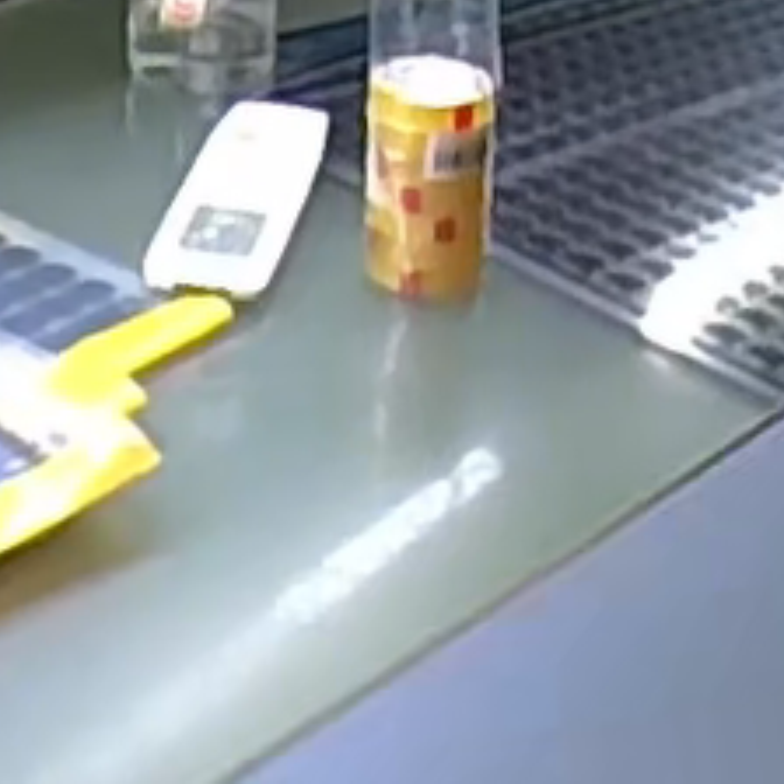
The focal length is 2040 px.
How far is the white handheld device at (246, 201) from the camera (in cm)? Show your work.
Endpoints: (281, 102), (197, 289)
True size ≈ 9.3 cm
Apparent size = √((281 − 197)² + (289 − 102)²) = 205 px
Distance from the camera = focal length × true size / apparent size = 2040 × 9.3 / 205 = 92.5 cm
